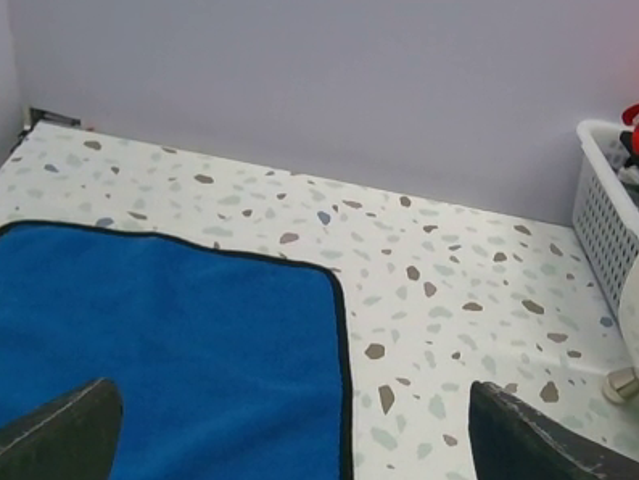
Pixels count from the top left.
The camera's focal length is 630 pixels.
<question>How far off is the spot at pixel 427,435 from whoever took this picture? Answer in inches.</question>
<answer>16.5 inches.</answer>
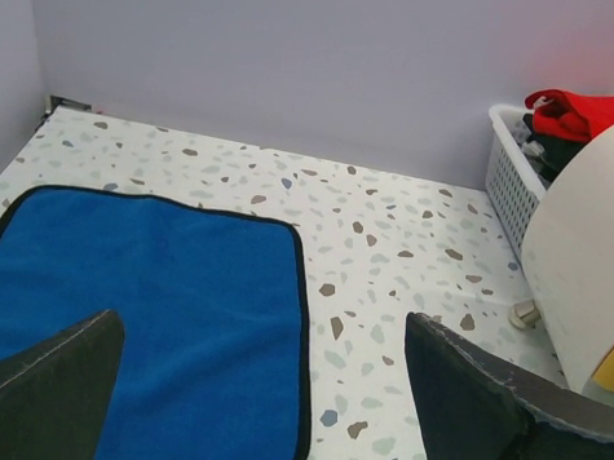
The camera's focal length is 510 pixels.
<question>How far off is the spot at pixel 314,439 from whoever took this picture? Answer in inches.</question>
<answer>14.2 inches.</answer>
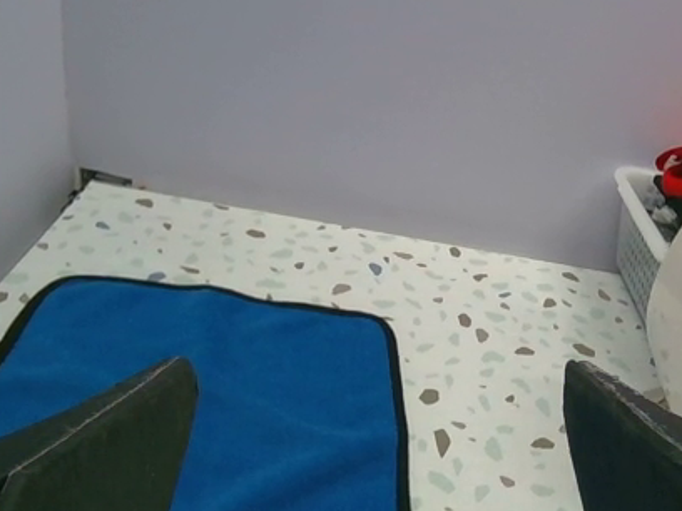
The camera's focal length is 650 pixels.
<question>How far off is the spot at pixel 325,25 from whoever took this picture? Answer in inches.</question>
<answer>24.8 inches.</answer>
